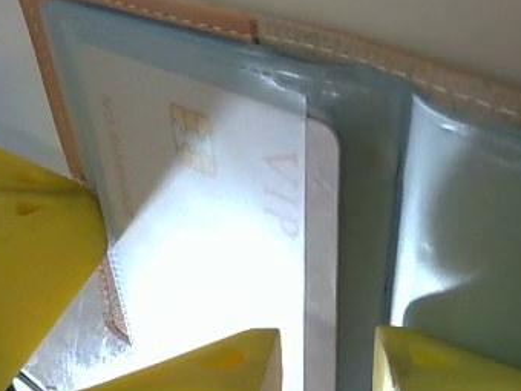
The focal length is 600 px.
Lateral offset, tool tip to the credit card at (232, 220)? Left by 0.7 inches
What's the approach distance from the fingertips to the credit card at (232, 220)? 0.7 inches
